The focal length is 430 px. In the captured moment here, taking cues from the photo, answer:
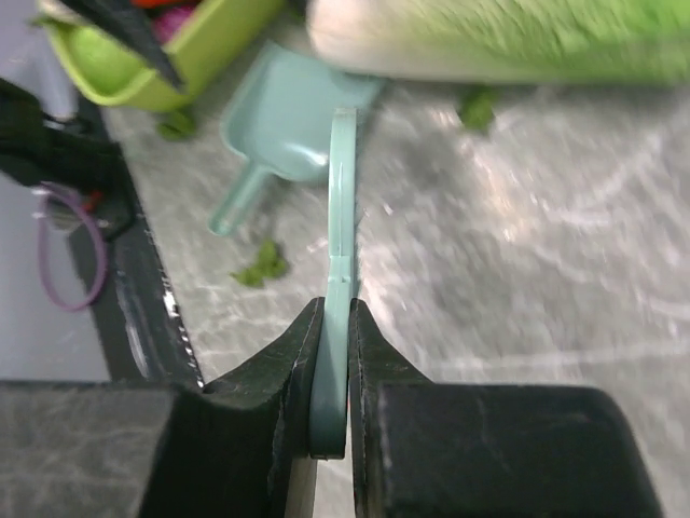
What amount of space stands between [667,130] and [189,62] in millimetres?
430

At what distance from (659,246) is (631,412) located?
0.119 metres

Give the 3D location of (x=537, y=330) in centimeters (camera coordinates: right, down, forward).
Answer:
(14.2, 5.7, 32.4)

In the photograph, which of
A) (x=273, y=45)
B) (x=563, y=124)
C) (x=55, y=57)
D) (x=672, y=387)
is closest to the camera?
(x=672, y=387)

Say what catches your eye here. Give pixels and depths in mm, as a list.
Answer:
- teal brush (343, 194): 158 mm

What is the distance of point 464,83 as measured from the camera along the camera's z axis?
1.219 ft

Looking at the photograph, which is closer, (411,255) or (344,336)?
(344,336)

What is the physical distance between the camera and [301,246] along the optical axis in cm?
41.5

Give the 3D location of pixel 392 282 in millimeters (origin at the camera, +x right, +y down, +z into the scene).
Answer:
(35, 22, 374)

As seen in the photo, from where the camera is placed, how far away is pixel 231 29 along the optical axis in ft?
1.422

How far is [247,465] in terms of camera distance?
4.9 centimetres

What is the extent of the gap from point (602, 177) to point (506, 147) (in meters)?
0.076

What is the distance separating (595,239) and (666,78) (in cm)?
11.6

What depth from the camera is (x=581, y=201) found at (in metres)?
0.324

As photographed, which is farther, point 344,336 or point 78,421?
point 344,336

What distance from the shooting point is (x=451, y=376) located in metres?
0.345

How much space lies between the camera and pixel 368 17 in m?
0.340

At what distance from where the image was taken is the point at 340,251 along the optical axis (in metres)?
0.154
